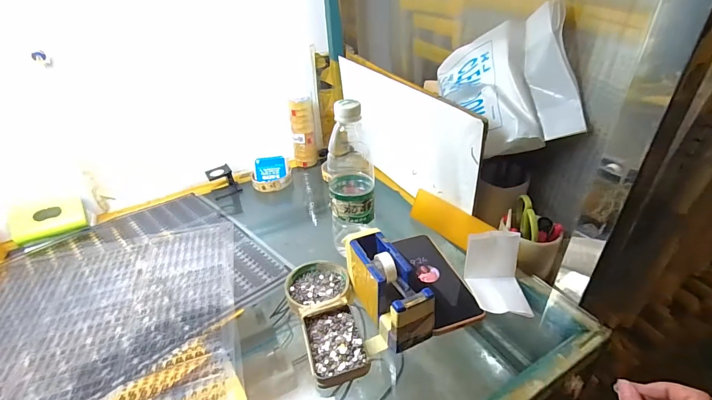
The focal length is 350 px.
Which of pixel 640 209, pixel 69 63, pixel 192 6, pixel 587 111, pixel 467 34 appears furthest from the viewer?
pixel 192 6

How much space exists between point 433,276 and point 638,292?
0.266 metres

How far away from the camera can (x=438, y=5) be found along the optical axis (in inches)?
26.25

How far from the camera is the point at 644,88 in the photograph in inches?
12.10

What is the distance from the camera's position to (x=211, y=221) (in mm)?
631

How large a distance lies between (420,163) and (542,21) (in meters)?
0.266

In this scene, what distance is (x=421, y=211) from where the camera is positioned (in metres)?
0.586

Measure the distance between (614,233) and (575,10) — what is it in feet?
0.905

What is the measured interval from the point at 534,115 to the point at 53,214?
76.9 cm

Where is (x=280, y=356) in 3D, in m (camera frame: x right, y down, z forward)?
(-0.113, 0.237, 0.532)

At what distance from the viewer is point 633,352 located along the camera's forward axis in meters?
0.728

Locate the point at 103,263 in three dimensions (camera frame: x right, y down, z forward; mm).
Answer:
(-386, 97, 545)

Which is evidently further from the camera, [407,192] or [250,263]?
[407,192]

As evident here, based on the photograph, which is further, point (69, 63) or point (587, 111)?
point (69, 63)

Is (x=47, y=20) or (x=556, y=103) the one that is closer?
(x=556, y=103)

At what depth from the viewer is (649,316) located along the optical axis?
732 millimetres

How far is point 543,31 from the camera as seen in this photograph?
0.447 m

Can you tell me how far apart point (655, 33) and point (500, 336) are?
46.9 centimetres

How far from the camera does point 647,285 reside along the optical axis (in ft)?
1.492

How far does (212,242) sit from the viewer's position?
1.873 feet

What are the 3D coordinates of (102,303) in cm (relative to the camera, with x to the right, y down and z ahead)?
(-33.8, 13.8, 47.5)

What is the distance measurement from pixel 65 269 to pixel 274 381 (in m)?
0.359

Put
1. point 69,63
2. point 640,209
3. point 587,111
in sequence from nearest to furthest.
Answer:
point 640,209 → point 587,111 → point 69,63
